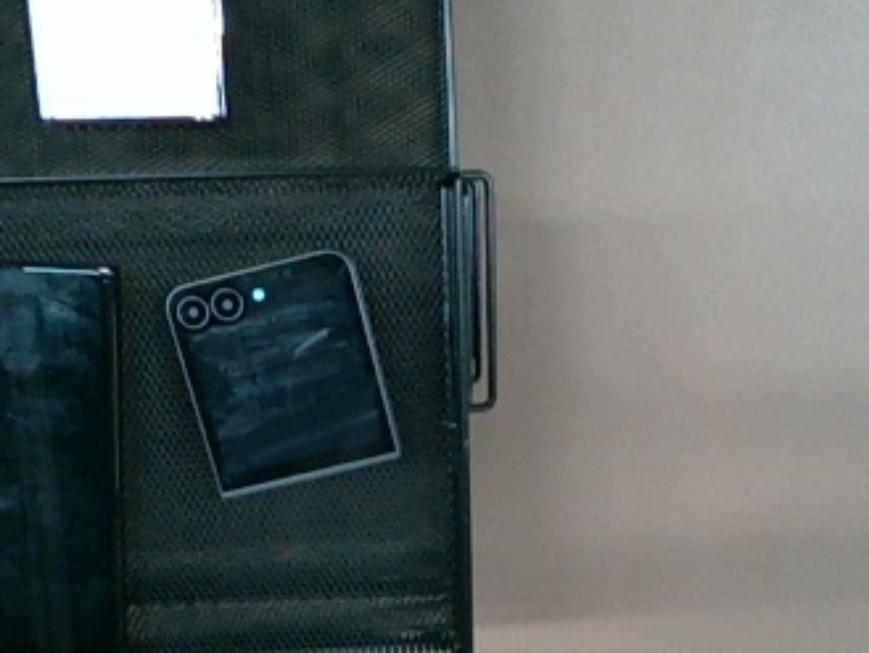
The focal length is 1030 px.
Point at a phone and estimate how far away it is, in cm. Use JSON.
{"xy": [22, 339], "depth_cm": 38.2}
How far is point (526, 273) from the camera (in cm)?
52.2
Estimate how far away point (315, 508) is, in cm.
53.5
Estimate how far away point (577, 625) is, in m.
0.57
